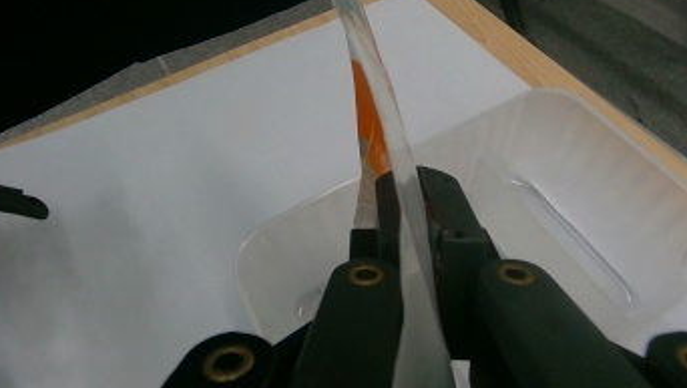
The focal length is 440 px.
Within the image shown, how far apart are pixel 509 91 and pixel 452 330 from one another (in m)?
0.363

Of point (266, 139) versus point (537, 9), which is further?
point (537, 9)

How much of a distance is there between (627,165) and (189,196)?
0.316 meters

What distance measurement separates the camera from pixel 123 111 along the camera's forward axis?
0.421 m

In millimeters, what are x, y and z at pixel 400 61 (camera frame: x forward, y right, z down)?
(424, 57, -131)

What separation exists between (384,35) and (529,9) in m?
1.219

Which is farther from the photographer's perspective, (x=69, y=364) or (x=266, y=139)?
(x=266, y=139)

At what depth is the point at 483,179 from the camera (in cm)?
30.3

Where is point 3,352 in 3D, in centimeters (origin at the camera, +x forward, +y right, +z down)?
(31.2, -22.7, 10.6)

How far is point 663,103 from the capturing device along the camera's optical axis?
3.763 ft

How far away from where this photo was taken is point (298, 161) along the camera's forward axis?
0.372 m

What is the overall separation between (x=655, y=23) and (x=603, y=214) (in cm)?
144.8

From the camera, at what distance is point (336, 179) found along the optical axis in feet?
1.178

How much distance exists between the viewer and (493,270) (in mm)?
71

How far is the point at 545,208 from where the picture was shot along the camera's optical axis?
1.046ft

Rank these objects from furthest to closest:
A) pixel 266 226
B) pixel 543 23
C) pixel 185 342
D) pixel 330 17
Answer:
pixel 543 23 → pixel 330 17 → pixel 185 342 → pixel 266 226

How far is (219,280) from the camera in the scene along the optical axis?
32.2 centimetres
